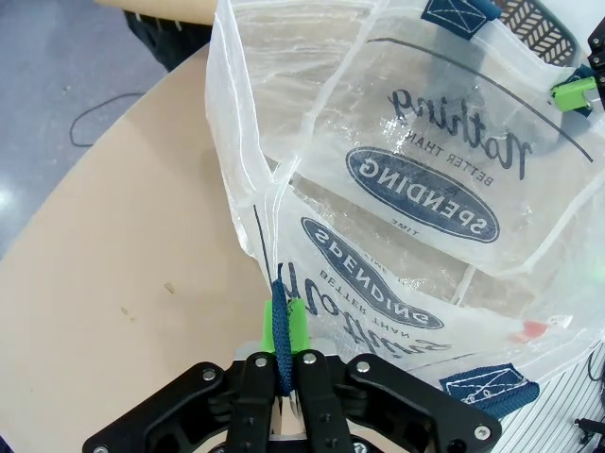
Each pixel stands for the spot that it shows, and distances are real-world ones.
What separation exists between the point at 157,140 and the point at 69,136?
1342 mm

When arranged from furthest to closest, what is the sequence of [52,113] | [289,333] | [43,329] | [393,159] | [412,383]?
[52,113] → [43,329] → [393,159] → [289,333] → [412,383]

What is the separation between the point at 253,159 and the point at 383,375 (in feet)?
0.324

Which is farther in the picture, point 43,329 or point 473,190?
point 43,329

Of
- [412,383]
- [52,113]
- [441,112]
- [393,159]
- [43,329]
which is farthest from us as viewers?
[52,113]

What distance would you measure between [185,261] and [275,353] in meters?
0.258

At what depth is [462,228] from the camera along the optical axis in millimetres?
220

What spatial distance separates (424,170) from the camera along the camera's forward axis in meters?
0.207

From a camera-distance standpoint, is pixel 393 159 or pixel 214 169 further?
pixel 214 169

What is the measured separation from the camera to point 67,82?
1277 millimetres

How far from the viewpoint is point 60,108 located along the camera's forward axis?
1.258m

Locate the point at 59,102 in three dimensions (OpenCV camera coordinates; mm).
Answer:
(-1231, -697, 1260)

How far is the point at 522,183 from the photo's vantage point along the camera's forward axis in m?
0.190

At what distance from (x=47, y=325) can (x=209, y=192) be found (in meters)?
0.256

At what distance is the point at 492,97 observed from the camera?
15.6 cm

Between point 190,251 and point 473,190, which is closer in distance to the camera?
point 473,190

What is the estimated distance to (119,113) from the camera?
1276 mm

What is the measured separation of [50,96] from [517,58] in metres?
1.922

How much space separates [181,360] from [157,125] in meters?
0.265

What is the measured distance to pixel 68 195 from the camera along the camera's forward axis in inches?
13.11

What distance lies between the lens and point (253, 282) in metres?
0.347

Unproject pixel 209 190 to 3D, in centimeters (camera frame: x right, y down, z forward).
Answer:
(-10.8, -5.8, 35.3)

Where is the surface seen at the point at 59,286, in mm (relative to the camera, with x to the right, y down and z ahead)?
(-291, 49, 321)
